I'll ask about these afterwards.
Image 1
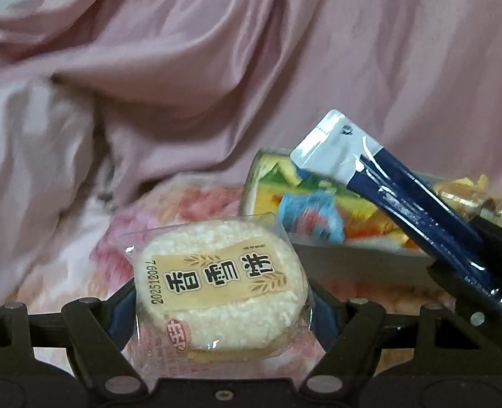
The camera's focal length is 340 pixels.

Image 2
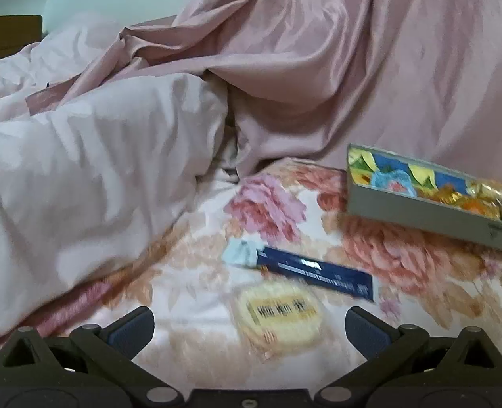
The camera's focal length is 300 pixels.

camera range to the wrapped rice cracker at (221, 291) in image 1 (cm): 12.6
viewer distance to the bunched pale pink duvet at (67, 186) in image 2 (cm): 19.5
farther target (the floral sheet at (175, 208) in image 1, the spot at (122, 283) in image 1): floral sheet at (175, 208) in image 1
